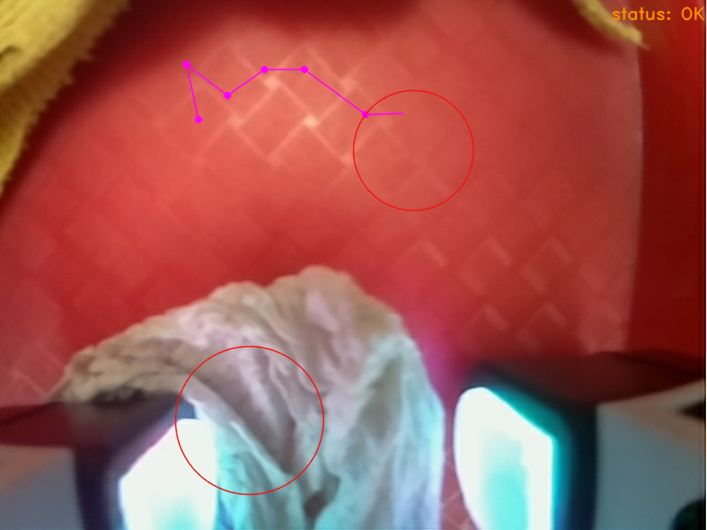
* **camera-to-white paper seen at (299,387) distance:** 57 mm.
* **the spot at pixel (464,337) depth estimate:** 63 mm.
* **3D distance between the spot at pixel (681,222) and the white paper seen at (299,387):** 69 mm.
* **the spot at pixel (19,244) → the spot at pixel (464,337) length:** 73 mm.
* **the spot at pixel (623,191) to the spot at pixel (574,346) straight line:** 29 mm.
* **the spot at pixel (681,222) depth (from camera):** 55 mm.
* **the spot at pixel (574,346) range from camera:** 65 mm.
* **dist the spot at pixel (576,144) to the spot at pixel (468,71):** 22 mm.
